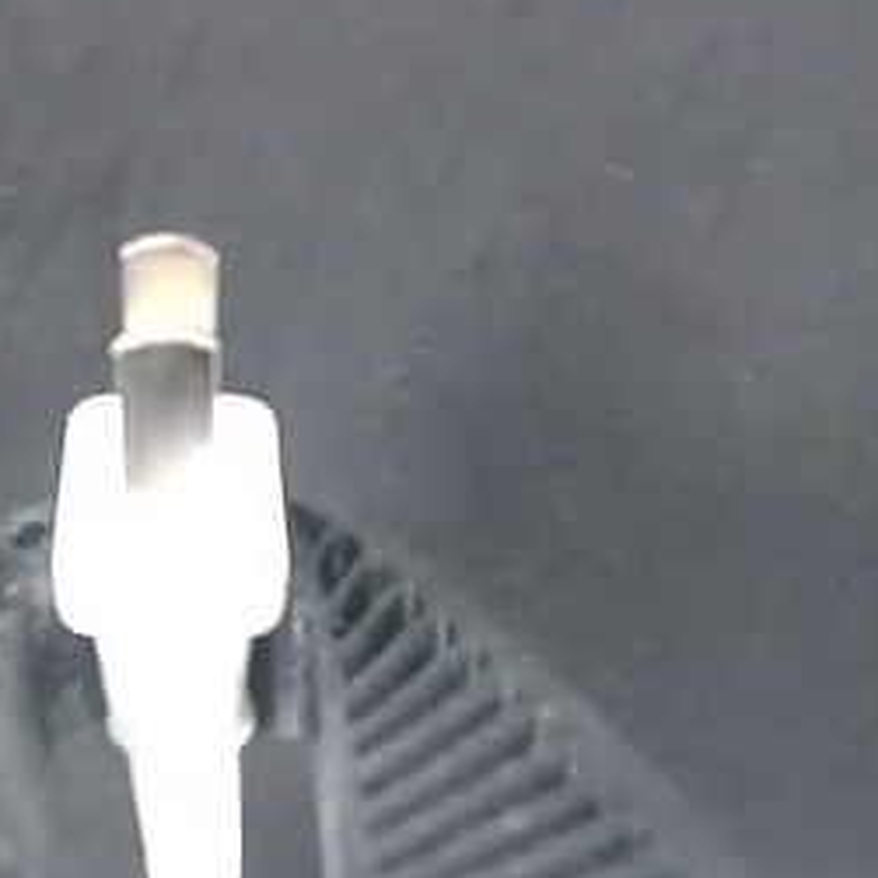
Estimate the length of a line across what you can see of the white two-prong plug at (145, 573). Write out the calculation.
True size ≈ 1.7 cm
Edges: (54, 573), (288, 573)
Size in pixels = 288 - 54 = 234 px
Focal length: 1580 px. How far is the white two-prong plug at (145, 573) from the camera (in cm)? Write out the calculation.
Depth = focal length × true size / size in pixels = 1580 × 1.7 / 234 = 11.5 cm
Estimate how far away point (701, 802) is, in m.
0.173
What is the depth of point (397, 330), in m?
0.173
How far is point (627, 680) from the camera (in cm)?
17.3
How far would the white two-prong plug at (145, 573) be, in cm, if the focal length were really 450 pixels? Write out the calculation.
Depth = focal length × true size / size in pixels = 450 × 1.7 / 234 = 3.3 cm
